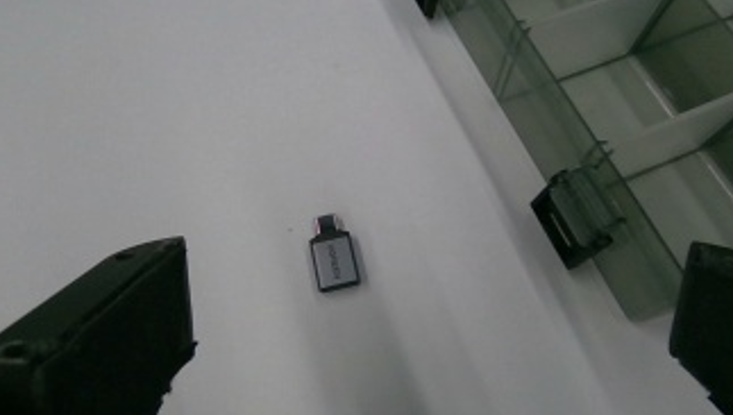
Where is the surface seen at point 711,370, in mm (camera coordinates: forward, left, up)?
(76, -55, -26)

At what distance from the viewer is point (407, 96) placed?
0.200m

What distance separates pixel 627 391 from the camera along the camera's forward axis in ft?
0.507

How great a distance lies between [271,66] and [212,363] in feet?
0.394

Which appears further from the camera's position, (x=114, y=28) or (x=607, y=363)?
(x=114, y=28)

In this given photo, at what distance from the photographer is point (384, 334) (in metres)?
0.165

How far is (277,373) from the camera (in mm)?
162

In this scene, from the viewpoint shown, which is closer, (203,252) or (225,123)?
(203,252)

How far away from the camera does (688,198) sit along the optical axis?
0.177 meters

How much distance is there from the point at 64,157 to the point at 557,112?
0.183m

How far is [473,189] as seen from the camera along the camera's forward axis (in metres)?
0.183

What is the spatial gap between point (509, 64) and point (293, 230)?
0.096 m

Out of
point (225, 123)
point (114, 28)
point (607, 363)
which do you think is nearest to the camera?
point (607, 363)

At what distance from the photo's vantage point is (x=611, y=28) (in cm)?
17.8

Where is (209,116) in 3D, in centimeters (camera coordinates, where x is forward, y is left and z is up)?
(20.0, 6.3, 3.6)

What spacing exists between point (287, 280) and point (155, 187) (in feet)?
0.210

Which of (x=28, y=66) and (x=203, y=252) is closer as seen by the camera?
(x=203, y=252)

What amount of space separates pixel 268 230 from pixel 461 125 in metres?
0.085

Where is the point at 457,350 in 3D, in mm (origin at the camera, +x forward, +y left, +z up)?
(162, -30, -47)

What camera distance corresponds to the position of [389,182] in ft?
0.610

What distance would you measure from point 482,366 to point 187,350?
104 millimetres

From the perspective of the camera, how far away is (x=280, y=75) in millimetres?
206

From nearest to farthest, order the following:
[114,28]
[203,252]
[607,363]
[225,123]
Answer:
1. [607,363]
2. [203,252]
3. [225,123]
4. [114,28]
